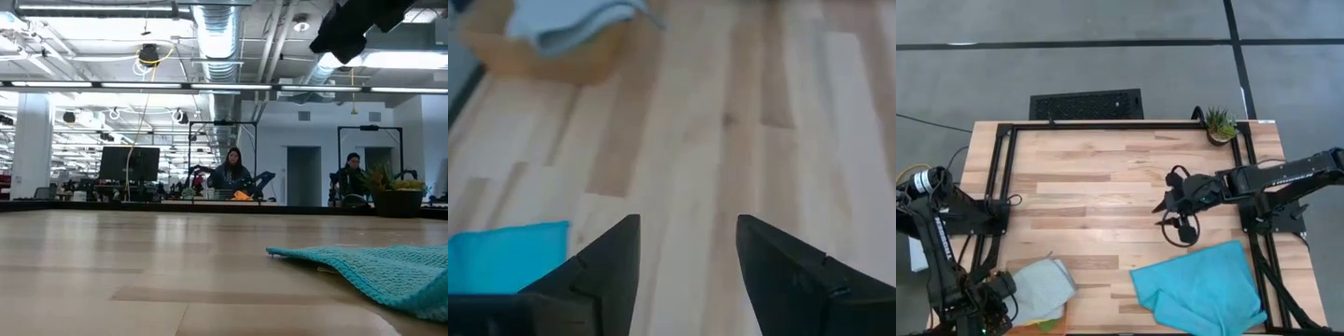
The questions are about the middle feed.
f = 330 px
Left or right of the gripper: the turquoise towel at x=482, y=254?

left

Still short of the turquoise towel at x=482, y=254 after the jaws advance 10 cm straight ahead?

Yep.

